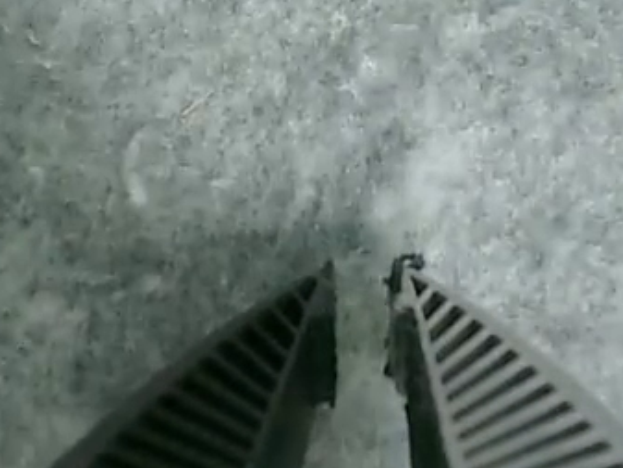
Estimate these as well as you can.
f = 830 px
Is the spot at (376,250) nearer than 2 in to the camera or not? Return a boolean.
False

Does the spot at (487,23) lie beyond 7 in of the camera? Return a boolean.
False

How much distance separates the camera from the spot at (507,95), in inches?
5.0 in

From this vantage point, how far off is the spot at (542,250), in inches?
5.0 in

